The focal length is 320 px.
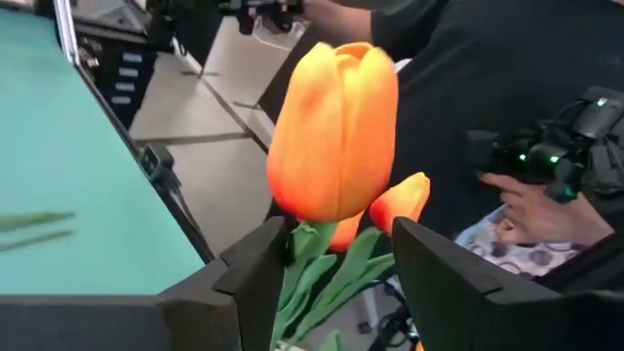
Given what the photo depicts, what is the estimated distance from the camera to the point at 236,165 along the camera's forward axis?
209.1cm

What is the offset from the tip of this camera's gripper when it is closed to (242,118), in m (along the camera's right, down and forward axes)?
(-0.591, -0.504, 2.454)

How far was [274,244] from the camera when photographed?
3.34 inches

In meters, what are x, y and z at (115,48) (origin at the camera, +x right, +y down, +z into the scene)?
(-0.469, -0.307, 0.739)

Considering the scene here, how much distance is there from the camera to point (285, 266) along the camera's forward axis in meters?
0.100

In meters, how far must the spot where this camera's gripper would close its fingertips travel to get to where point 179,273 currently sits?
0.374

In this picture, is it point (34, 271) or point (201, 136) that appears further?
point (201, 136)

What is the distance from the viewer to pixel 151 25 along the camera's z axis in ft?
2.602

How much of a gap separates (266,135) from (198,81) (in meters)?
0.729

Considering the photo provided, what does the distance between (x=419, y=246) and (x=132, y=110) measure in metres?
0.986

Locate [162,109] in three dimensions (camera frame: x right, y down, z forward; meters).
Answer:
(-1.005, -0.454, 2.085)

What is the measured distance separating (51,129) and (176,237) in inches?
10.05

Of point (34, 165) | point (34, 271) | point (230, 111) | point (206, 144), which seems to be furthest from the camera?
point (230, 111)

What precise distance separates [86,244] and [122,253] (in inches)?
1.60

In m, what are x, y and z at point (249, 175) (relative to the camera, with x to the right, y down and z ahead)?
(-0.425, -0.015, 2.078)

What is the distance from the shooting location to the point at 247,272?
6.6 centimetres

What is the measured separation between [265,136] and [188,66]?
36.74 inches

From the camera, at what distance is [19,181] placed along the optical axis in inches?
15.34

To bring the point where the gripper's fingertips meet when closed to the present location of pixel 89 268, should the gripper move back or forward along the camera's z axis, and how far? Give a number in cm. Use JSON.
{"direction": "forward", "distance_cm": 25.1}

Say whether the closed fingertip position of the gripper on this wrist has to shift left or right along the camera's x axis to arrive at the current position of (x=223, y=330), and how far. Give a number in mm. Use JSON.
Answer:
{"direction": "left", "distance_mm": 25}

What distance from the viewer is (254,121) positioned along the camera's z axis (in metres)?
2.657

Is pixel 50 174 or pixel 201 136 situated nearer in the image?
pixel 50 174

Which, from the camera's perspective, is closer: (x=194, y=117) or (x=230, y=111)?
(x=194, y=117)

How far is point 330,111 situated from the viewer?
0.293 ft

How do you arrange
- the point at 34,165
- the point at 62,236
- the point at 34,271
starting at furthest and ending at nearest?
the point at 34,165 > the point at 62,236 > the point at 34,271

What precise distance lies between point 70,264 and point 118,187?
136mm

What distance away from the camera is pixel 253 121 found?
2.647 m
